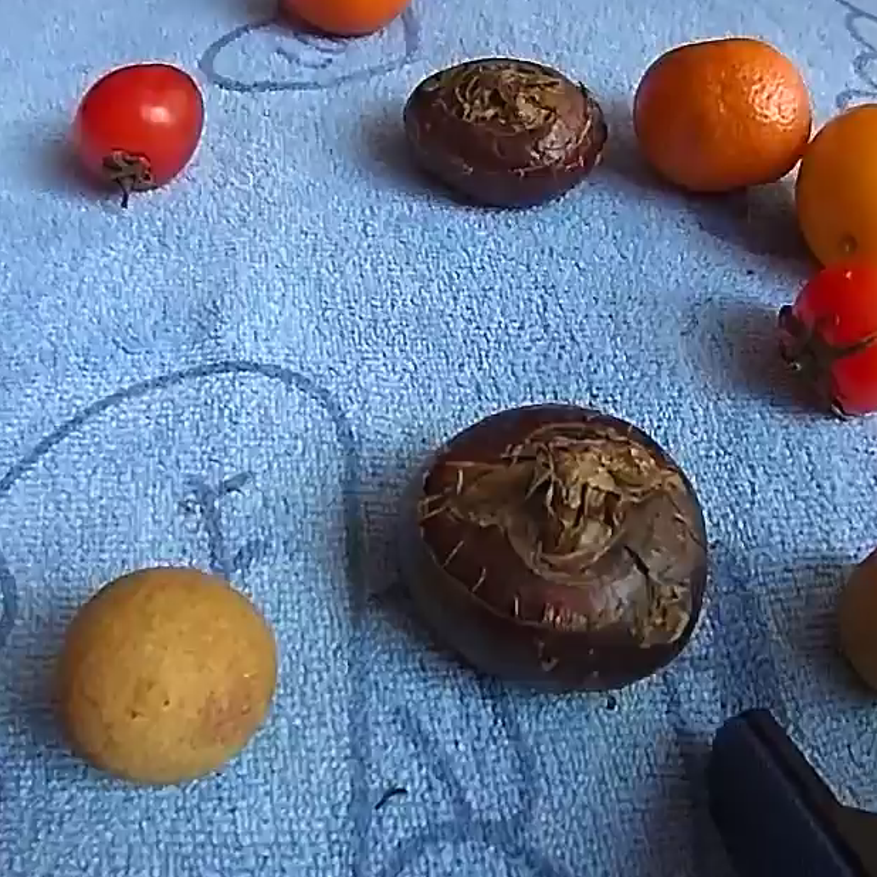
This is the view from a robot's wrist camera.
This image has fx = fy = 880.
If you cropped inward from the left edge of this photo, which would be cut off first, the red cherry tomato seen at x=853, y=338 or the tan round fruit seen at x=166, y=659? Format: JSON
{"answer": "the tan round fruit"}
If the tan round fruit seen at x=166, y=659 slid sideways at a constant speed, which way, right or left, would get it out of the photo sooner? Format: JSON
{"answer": "left"}
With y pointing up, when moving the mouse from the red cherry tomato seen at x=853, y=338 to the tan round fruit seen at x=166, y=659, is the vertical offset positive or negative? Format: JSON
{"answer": "negative"}
